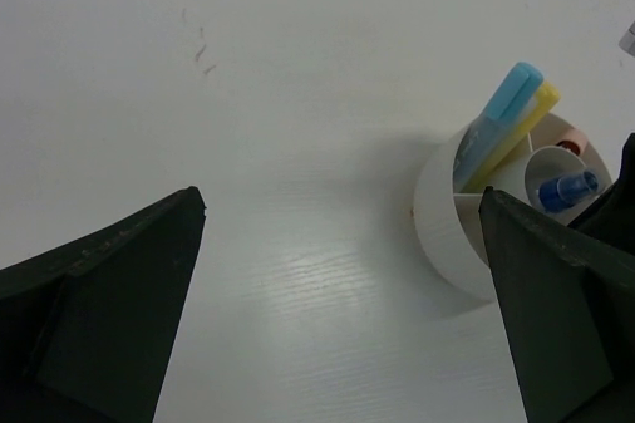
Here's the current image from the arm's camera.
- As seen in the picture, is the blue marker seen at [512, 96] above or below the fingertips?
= above
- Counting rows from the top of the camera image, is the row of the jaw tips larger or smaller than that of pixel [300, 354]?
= smaller
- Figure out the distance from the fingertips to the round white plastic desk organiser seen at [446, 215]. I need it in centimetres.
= 21.8
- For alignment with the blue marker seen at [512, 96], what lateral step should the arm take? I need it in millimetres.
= right: 113
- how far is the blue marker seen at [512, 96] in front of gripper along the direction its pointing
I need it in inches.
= 6.3
